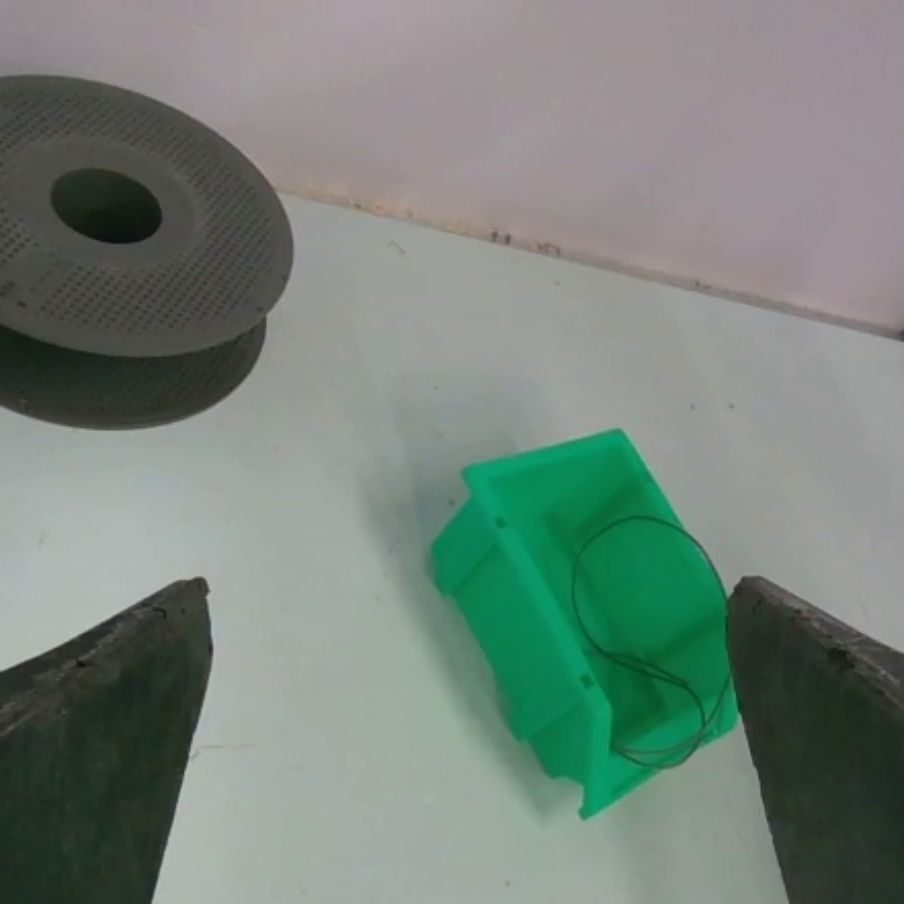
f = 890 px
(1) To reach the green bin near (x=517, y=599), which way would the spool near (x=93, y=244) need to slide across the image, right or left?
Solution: right
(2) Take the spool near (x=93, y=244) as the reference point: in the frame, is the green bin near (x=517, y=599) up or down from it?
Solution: down
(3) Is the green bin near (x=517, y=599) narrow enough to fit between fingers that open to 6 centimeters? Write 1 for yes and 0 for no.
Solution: 0
